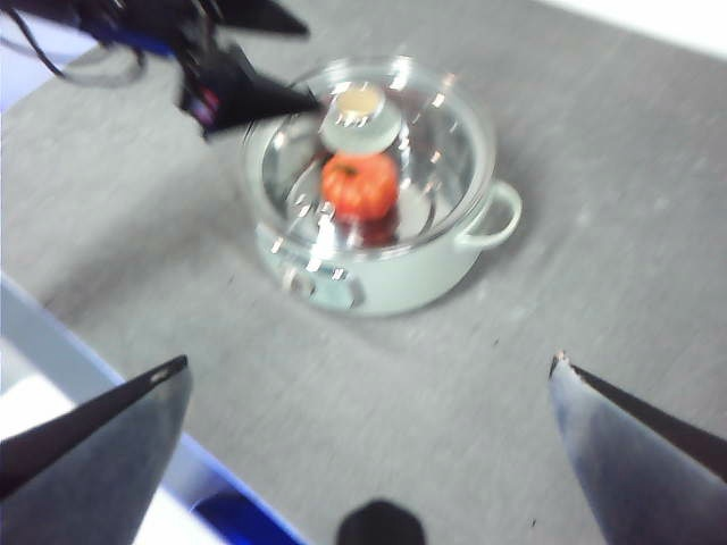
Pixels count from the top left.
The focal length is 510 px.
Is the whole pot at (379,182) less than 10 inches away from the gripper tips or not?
Nope
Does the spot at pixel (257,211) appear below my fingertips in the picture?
Nope
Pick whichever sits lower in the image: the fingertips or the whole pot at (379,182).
The fingertips
